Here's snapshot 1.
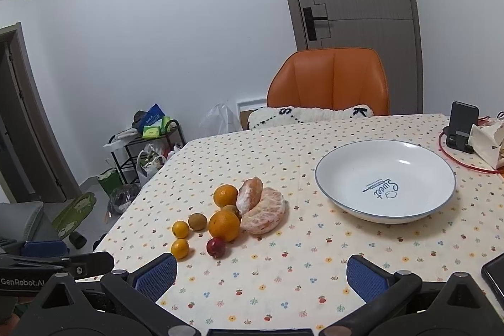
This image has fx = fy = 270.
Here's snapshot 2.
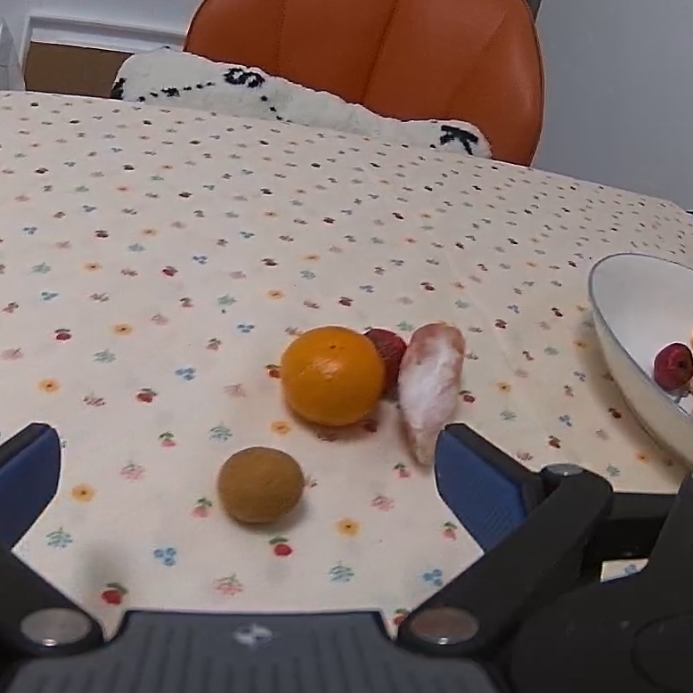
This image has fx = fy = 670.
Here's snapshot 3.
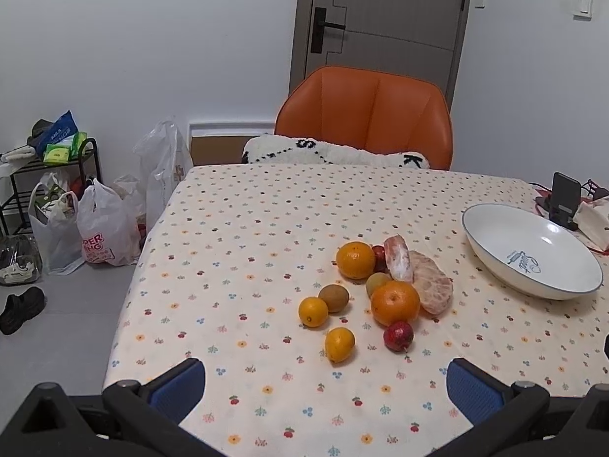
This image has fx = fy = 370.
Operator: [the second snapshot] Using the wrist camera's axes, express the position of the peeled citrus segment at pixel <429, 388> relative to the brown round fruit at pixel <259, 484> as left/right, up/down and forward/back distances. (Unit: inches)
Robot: Right 2.5 in, up 0.9 in, forward 1.5 in.
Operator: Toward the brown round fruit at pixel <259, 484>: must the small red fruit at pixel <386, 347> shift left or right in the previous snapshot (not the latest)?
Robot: Left.
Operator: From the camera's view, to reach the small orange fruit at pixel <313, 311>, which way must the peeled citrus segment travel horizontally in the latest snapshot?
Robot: Left.
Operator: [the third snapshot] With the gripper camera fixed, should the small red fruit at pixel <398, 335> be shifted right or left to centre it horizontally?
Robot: Left.
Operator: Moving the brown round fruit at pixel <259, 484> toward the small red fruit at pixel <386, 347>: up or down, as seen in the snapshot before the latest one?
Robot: Up.
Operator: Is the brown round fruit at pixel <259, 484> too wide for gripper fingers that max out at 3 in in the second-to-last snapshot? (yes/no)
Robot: No.
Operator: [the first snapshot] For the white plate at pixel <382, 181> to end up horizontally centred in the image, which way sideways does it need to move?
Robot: Left.
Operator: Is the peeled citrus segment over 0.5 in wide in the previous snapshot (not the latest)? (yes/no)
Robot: Yes.
